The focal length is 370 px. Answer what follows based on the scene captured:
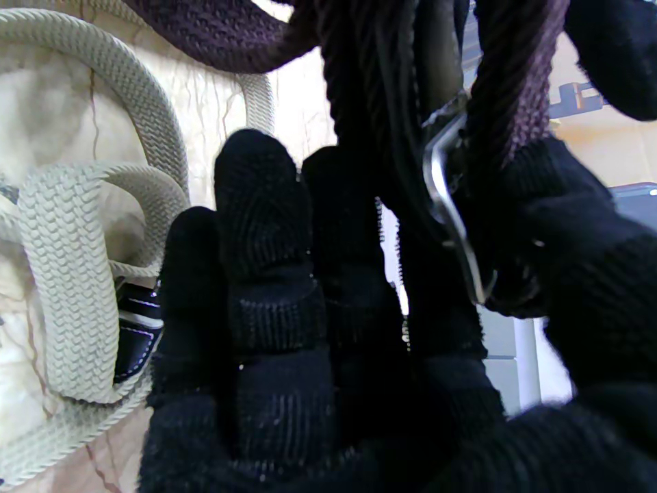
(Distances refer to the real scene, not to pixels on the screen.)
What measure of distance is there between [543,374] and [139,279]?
0.339 m

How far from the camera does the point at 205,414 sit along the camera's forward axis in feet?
0.303

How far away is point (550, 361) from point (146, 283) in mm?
339

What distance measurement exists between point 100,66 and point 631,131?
1.543ft

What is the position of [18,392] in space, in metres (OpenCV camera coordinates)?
(-0.152, 0.072, 0.196)

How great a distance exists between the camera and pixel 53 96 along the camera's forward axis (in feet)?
0.726

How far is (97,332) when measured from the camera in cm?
19.8

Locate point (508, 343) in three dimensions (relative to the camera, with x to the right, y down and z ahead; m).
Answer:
(0.178, 0.095, 0.353)

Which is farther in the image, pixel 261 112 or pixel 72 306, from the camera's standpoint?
pixel 261 112

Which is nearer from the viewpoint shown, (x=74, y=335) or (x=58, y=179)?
(x=58, y=179)

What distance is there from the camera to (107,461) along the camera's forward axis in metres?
0.234

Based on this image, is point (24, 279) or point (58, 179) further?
point (24, 279)

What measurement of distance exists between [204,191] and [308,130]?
0.780 ft

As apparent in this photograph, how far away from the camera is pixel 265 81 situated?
0.418 meters

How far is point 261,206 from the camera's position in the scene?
77 millimetres

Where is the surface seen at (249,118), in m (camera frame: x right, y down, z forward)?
(-0.080, -0.132, 0.391)

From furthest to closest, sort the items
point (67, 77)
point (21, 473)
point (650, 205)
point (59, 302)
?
point (650, 205) > point (67, 77) > point (59, 302) > point (21, 473)

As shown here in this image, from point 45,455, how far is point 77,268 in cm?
8.5

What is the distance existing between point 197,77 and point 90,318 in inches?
8.77

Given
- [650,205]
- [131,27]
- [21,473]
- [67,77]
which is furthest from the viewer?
[650,205]

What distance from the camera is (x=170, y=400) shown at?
9.8 centimetres

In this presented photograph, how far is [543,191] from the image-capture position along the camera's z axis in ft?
0.228

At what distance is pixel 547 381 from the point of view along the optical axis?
324 mm
